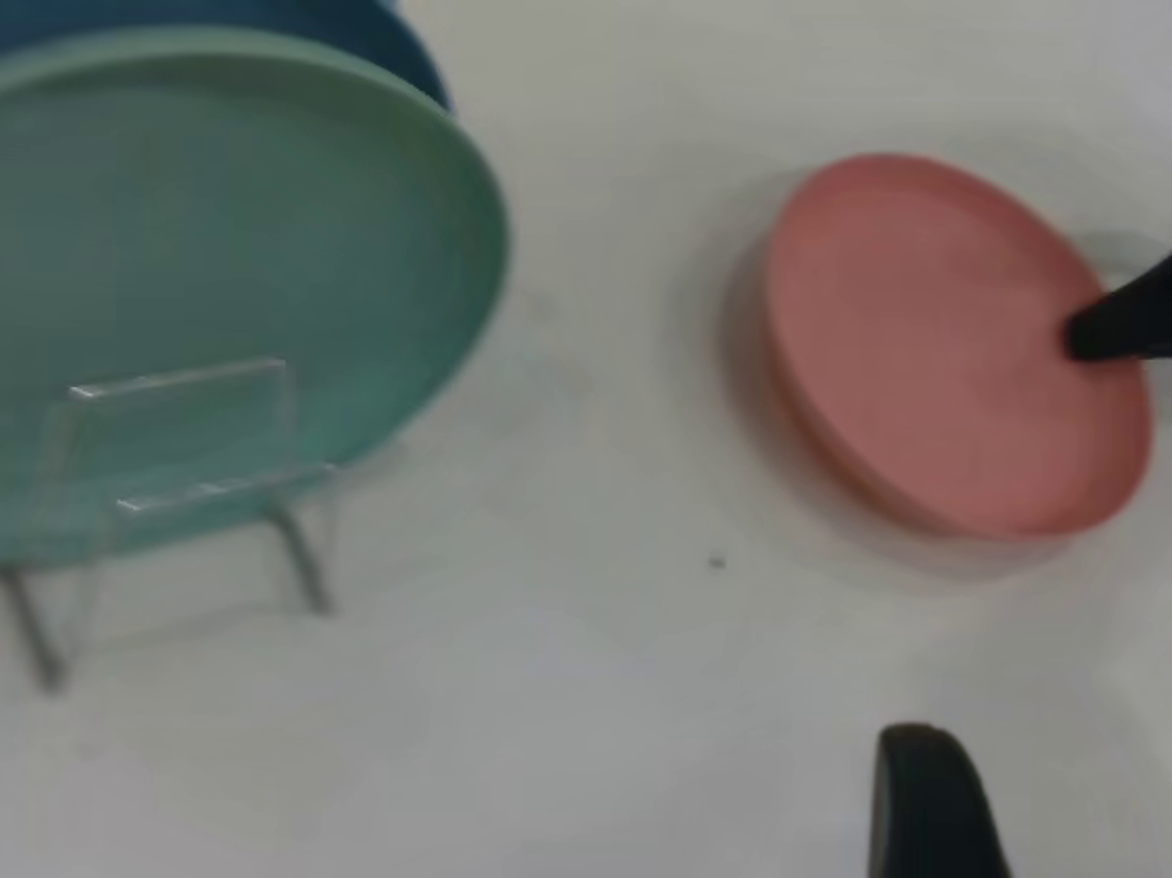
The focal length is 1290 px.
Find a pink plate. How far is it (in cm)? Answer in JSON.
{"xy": [923, 295], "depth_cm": 60.3}
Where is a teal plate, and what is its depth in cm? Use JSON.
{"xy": [208, 199], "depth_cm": 33.8}
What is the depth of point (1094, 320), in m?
0.606
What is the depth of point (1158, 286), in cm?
58.1
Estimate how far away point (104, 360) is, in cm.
37.0
